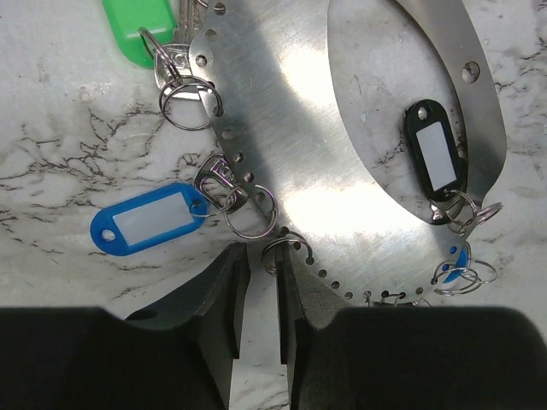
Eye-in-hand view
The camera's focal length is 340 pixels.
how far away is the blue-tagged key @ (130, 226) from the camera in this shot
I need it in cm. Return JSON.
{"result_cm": 14.1}
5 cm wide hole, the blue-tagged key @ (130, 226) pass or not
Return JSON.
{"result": true}
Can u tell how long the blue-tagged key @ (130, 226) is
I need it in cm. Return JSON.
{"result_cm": 4.9}
